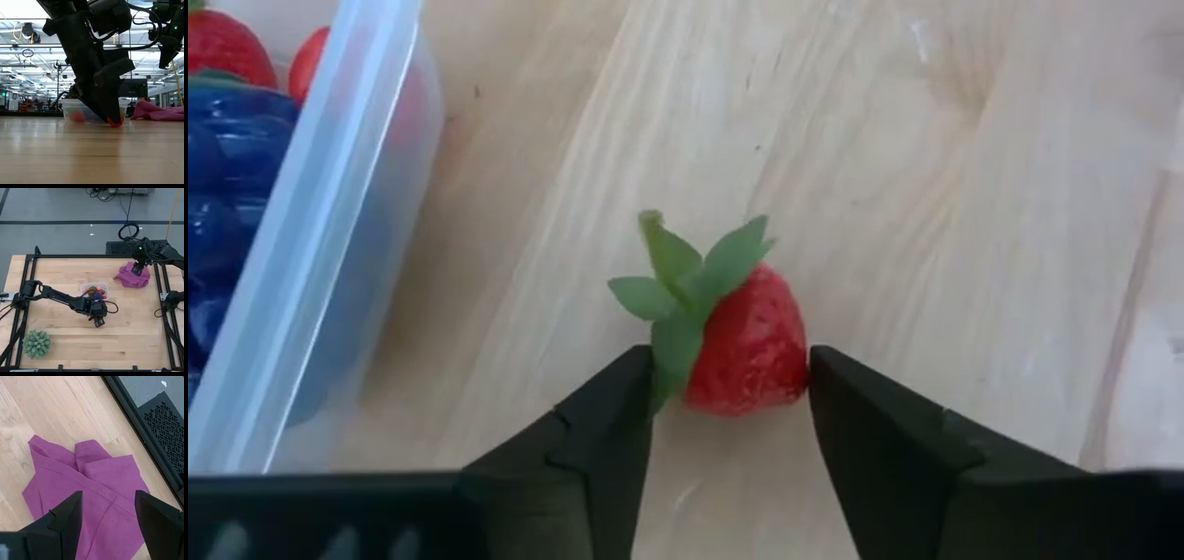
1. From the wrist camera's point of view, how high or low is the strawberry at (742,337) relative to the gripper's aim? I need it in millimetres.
Up by 12 mm
